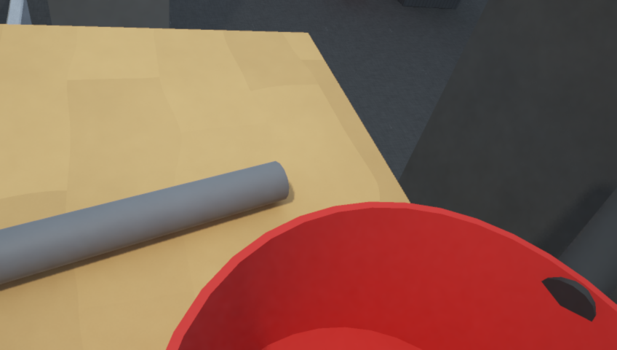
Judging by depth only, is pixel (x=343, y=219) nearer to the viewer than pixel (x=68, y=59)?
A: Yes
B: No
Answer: A
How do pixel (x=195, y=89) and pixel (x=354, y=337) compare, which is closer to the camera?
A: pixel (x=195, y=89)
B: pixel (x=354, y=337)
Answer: B
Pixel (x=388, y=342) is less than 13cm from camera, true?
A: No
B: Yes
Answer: A
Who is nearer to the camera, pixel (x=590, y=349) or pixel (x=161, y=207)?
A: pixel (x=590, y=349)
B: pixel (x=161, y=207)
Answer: A
